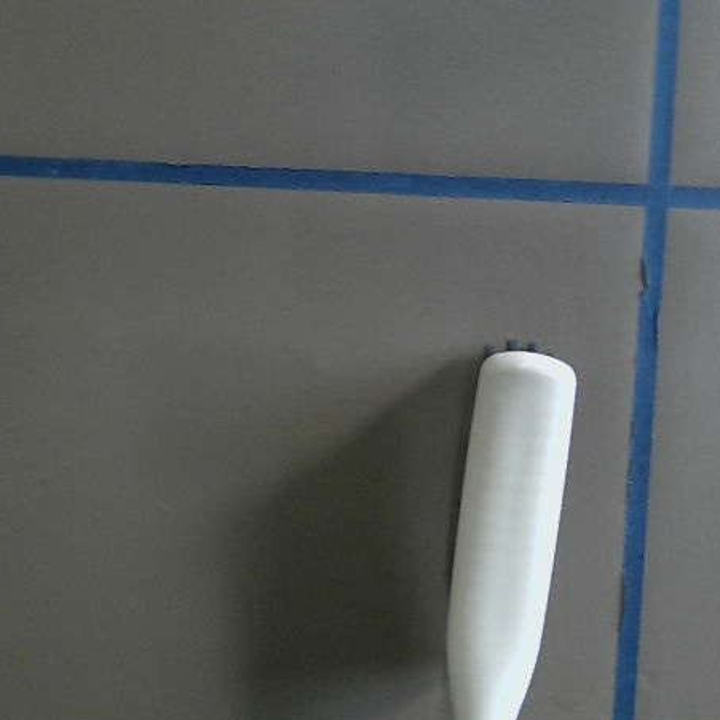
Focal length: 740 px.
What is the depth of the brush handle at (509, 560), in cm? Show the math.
Physical size ≈ 3.9 cm
Opposite edges: (456, 553), (551, 567)
Size in pixels = √((551 - 456)² + (567 - 553)²) = 96 px
Distance from the camera = focal length · physical size / size in pixels = 740 · 3.9 / 96 = 30.1 cm
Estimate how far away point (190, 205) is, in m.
0.35
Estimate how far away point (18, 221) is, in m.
0.36
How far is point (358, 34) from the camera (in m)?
0.35
